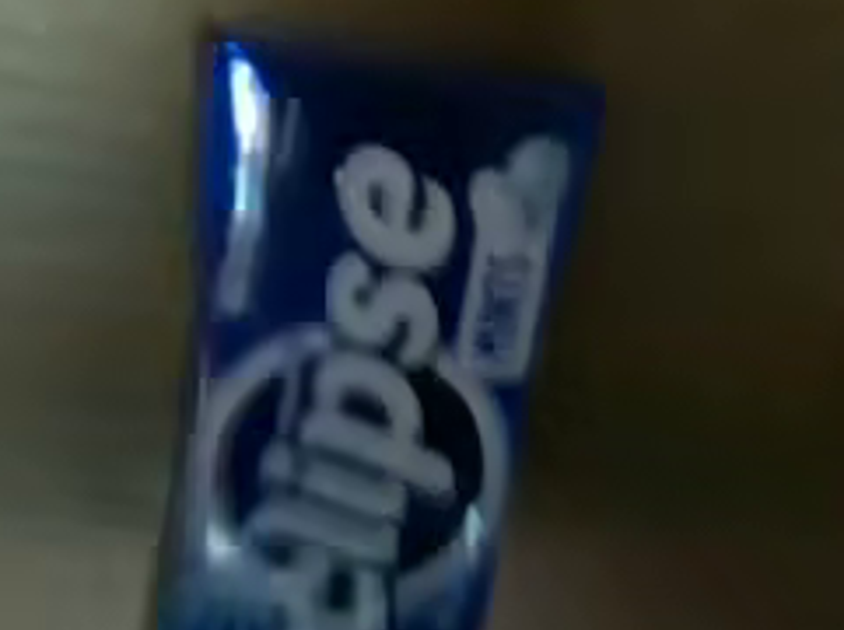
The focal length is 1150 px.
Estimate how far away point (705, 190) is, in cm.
12.9
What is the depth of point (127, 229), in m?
0.13
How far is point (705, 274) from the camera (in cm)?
13.1
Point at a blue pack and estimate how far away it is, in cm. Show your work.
Location: (386, 173)
Endpoints: (192, 384), (523, 426)
Size in the image = √((523 − 192)² + (426 − 384)²) = 334 px
True size ≈ 3.1 cm
Distance = focal length × true size / size in the image = 1150 × 3.1 / 334 = 10.7 cm
